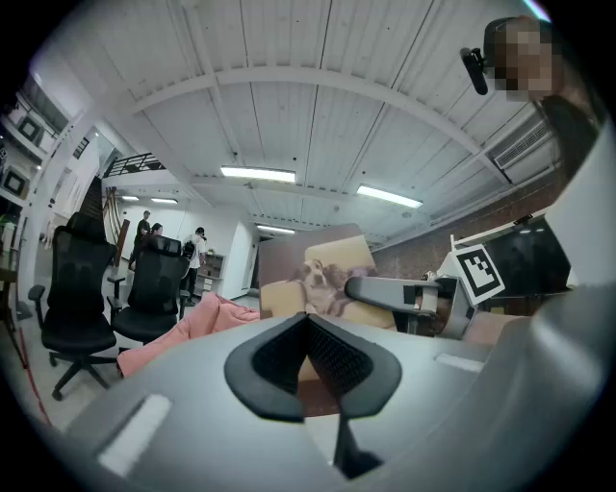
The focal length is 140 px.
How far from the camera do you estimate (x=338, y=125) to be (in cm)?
157.4

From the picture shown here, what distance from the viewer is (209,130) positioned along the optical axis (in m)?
1.657

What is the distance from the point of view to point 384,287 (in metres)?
0.152

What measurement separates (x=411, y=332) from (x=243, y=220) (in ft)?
15.738

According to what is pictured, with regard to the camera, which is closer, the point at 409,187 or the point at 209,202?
the point at 409,187

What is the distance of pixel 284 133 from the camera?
177.2 centimetres

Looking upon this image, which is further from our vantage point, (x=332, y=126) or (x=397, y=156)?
(x=397, y=156)

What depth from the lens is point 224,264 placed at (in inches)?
143.10

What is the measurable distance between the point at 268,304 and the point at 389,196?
2.701 metres

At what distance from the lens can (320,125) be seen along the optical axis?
1615 millimetres

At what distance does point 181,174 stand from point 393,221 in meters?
5.642

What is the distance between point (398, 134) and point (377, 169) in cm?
76.1

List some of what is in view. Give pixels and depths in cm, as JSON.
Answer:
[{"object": "book cover", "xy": [321, 279], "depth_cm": 19.2}]

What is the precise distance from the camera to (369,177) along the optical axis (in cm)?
245.0

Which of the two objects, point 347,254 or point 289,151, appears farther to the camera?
point 289,151

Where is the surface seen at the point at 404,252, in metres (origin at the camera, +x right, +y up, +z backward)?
(3.086, -0.207, -4.156)

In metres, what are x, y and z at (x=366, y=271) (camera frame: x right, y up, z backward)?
(0.078, -0.035, -0.186)

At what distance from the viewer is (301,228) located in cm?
508.3
